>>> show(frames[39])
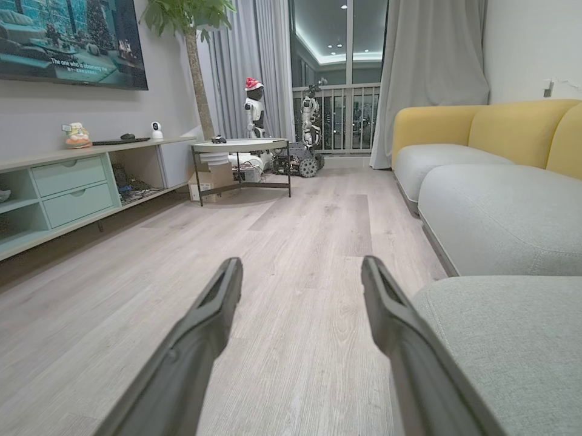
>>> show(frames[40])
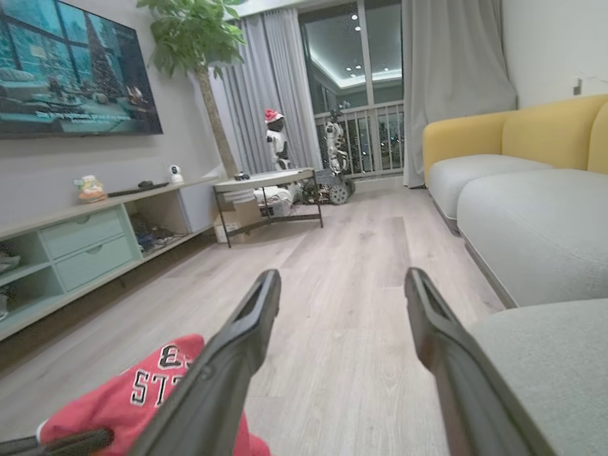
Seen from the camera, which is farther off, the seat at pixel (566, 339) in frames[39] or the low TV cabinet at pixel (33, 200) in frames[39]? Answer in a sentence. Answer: I'd go with the low TV cabinet.
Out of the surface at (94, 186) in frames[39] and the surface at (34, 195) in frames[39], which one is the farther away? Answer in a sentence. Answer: The surface at (94, 186) in frames[39] is deeper.
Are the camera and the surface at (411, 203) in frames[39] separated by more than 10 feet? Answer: No
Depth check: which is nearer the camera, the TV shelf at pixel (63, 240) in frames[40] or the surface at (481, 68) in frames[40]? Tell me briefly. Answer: Looks like the TV shelf at pixel (63, 240) in frames[40].
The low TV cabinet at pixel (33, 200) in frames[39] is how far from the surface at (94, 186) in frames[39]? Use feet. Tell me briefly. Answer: Close to 1.0 feet.
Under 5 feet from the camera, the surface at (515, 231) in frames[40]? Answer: Yes
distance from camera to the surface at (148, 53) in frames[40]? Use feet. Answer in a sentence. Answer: Its depth is about 8.5 feet.
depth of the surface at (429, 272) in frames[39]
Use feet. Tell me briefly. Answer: Looks like 4.0 feet.
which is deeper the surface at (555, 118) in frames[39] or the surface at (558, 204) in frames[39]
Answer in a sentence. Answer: The surface at (555, 118) in frames[39] is more distant.
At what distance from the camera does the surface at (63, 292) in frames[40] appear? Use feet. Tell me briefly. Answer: Roughly 4.9 feet.
